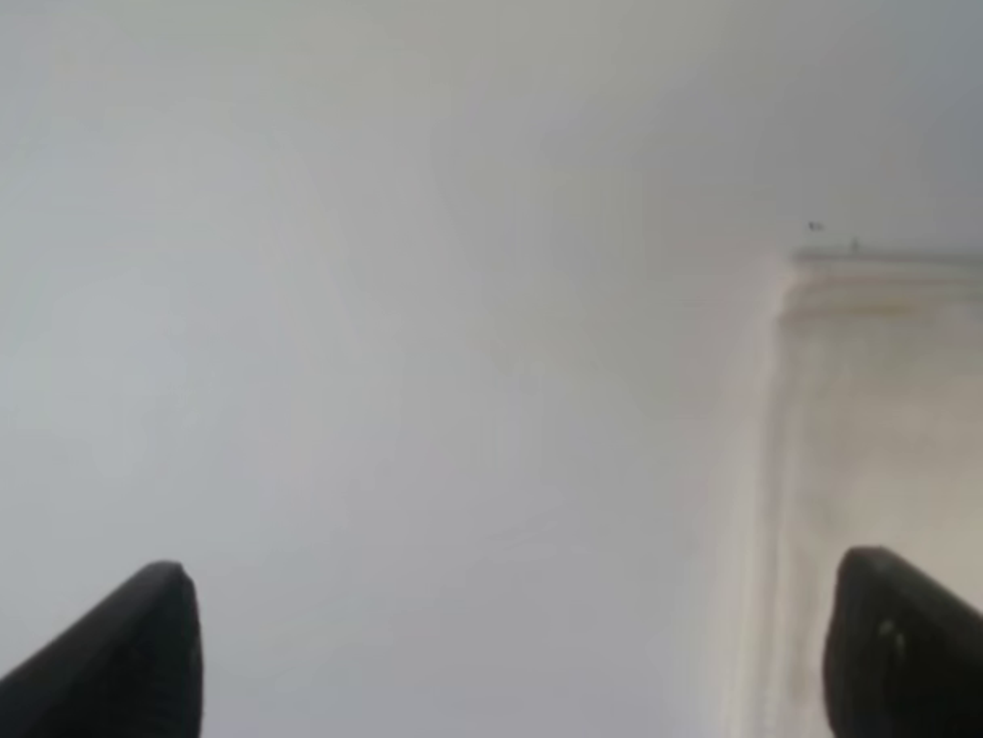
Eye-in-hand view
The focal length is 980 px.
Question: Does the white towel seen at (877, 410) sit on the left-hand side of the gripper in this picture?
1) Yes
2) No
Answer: 2) No

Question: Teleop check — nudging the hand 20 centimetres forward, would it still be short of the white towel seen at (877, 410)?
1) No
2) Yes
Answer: 1) No

